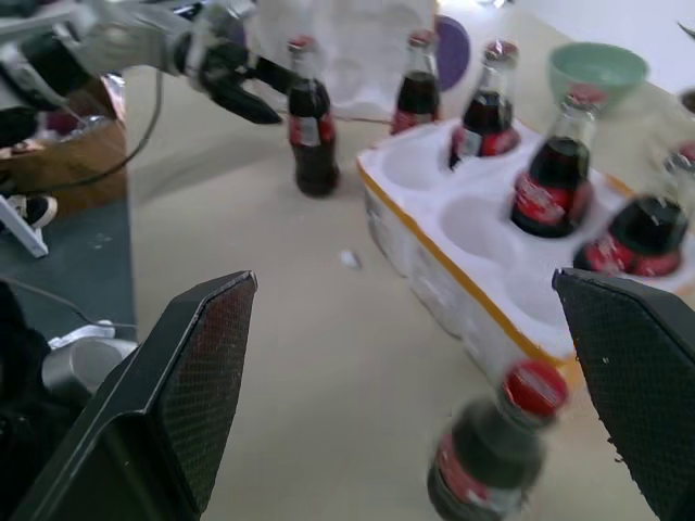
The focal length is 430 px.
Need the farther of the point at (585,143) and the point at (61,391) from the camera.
The point at (61,391).

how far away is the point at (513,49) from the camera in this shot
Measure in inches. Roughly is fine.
14 in.

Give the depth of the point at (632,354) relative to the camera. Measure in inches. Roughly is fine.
3 in.

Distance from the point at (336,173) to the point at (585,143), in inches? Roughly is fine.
11 in.

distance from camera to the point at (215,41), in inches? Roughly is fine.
17 in.

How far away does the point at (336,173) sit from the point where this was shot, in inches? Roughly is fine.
21 in.

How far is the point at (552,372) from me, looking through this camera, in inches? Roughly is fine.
8 in.

